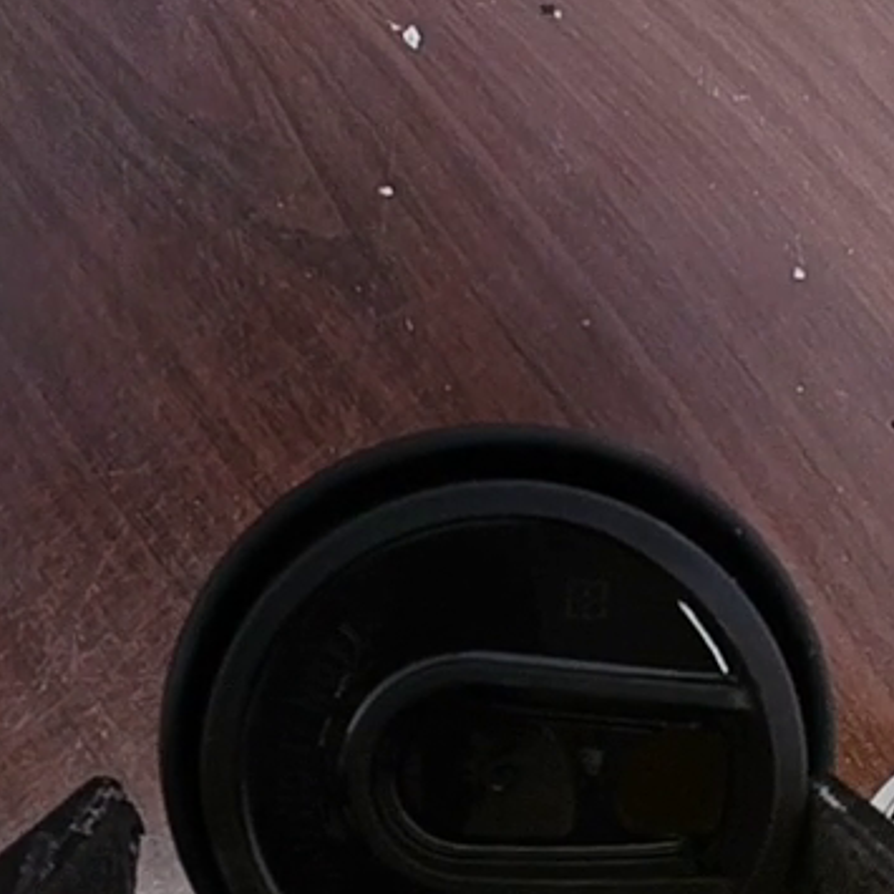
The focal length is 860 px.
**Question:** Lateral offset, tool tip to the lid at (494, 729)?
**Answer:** Maybe 0.4 cm right.

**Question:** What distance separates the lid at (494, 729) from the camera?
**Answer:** Its depth is about 10.0 cm.

